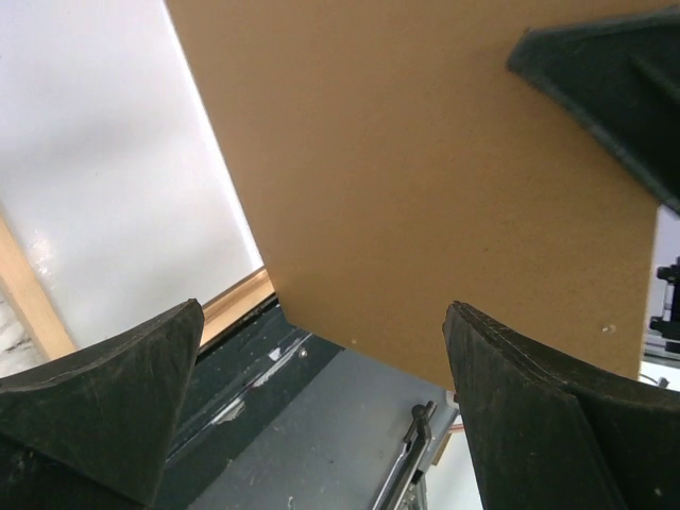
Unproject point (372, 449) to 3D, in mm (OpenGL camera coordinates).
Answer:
(48, -309, -675)

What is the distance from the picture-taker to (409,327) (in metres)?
0.311

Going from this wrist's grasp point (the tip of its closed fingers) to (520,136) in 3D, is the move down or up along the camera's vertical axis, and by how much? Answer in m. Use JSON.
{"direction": "up", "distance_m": 0.071}

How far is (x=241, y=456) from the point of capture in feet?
1.425

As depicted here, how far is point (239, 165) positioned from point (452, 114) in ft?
0.692

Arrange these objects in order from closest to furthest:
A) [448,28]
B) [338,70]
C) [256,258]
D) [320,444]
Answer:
[448,28] → [338,70] → [256,258] → [320,444]

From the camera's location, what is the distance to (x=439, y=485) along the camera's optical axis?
8.056 ft

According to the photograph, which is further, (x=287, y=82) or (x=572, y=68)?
(x=287, y=82)

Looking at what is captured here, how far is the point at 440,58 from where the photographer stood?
0.581 ft

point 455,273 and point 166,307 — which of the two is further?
point 166,307

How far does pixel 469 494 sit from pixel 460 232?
2.648 m

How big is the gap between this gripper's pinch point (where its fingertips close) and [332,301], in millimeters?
223

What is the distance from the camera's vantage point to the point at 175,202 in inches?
13.35

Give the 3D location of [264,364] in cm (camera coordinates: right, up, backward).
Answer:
(-8.5, -11.3, -44.8)

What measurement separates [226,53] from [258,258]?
20.1cm

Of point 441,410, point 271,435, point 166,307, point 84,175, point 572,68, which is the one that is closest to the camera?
point 572,68

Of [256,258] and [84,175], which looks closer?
[84,175]

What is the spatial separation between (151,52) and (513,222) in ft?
0.930

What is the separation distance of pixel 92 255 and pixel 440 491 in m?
2.639

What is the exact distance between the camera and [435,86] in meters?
0.186

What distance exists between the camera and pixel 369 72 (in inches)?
8.05

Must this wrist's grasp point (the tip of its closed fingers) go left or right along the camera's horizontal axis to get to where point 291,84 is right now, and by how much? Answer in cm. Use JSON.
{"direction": "left", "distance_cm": 2.4}

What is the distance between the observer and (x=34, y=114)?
253 millimetres

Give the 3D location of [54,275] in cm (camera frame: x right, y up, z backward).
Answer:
(-19.1, -1.0, -27.3)

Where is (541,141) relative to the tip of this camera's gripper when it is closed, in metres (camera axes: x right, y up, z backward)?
(0.088, 0.067, -0.020)

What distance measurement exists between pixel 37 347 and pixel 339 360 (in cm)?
36.4

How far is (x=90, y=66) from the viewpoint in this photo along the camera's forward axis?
275mm
